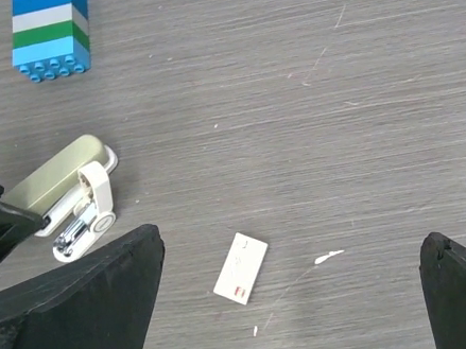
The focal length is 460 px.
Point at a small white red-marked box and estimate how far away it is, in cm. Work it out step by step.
Pixel: (240, 269)
Opposite edges: (229, 298), (252, 239)
Size in the image = √((252 - 229)² + (298 - 239)²) = 63 px
Actual size ≈ 5.3 cm
Distance = focal length × actual size / size in the image = 460 × 5.3 / 63 = 38.7 cm
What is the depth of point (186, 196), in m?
0.43
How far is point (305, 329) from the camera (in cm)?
39.0
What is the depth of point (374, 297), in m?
0.39
